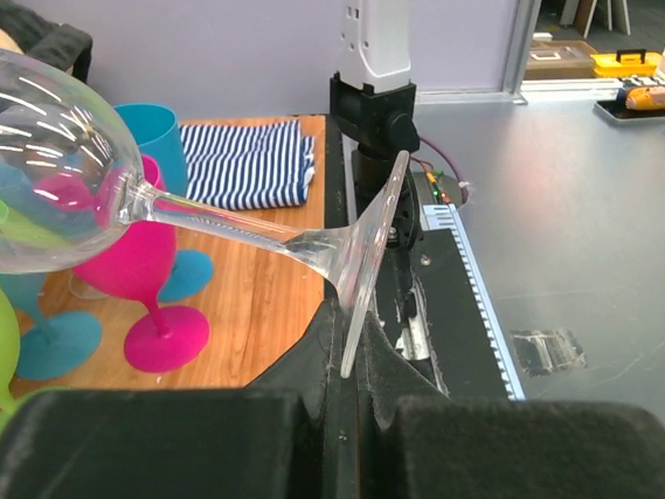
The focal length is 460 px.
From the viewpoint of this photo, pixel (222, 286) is 0.464 m away.
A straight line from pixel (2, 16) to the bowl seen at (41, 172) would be 0.598 m long.
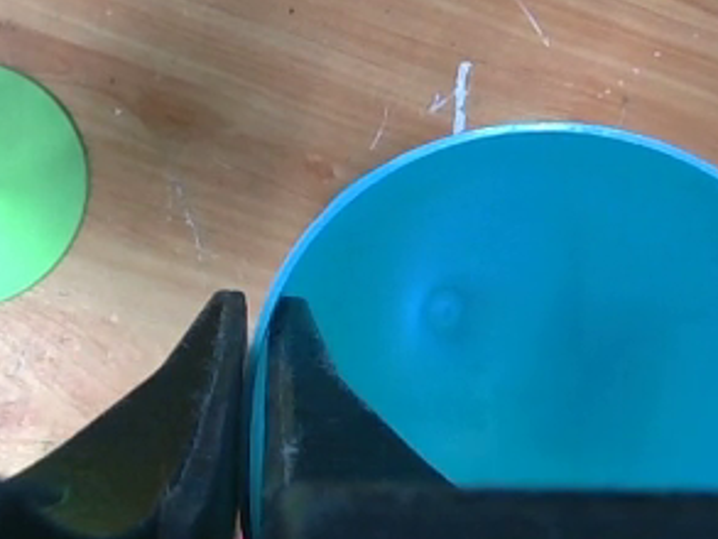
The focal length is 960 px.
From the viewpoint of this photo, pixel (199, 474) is 0.081 m away.
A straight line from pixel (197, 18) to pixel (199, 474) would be 0.229 m long.
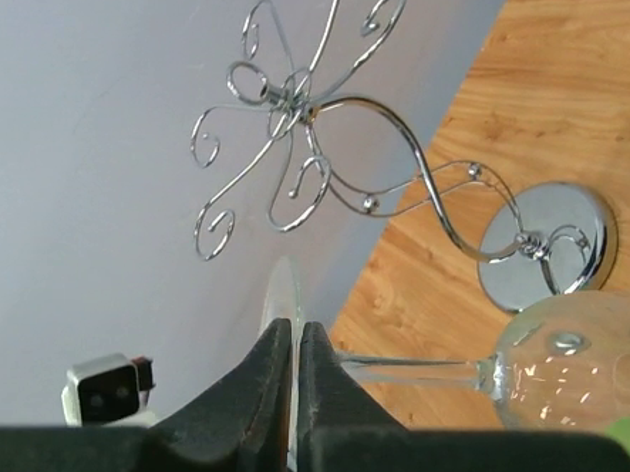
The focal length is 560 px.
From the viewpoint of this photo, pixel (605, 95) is 0.574 m away.
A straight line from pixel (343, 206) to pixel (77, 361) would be 0.419 m long.
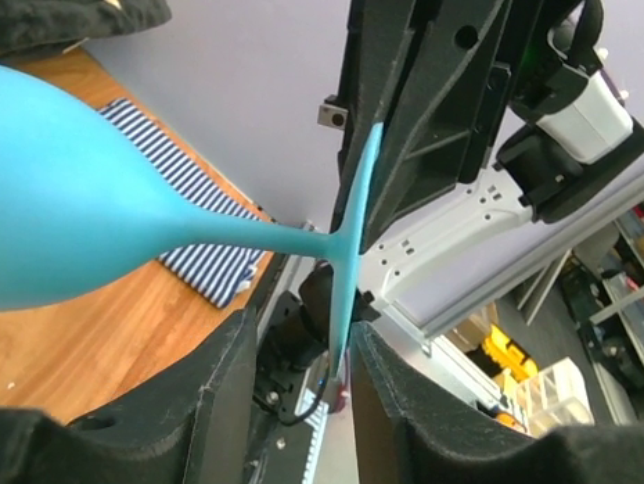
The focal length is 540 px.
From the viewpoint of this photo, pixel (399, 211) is 0.203 m away.
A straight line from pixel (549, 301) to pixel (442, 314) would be 4.613 m long.
